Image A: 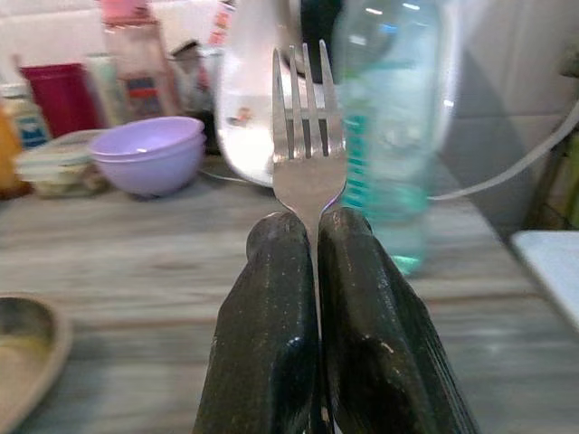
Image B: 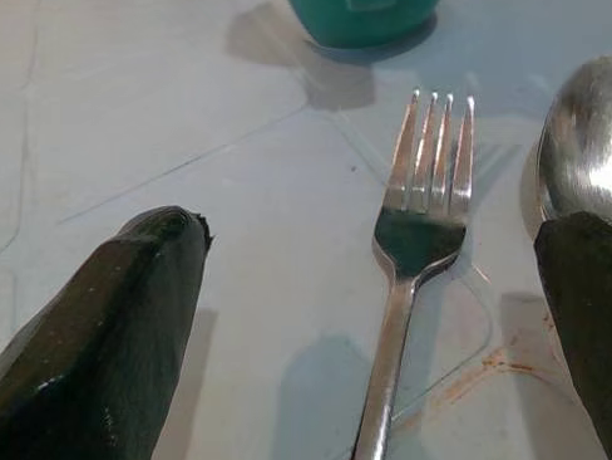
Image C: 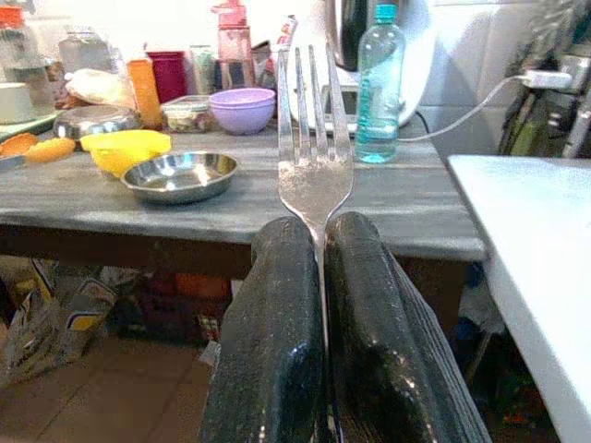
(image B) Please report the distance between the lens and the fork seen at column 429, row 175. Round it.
14 cm

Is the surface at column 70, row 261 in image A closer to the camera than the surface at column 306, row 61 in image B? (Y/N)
N

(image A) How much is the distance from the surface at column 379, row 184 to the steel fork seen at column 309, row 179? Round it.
14 cm

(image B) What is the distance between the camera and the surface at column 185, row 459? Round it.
10 cm

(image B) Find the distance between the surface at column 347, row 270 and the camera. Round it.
13 cm

